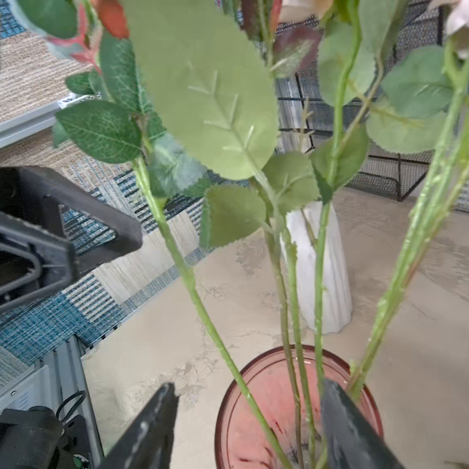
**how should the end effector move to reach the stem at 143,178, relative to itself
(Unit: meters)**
Left 0.050 metres, then up 0.053 metres, then forward 0.073 metres

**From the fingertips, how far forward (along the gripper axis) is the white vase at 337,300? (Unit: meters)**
0.257 metres

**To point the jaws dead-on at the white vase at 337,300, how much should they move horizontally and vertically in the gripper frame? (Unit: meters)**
Right 0.130 metres, then down 0.159 metres

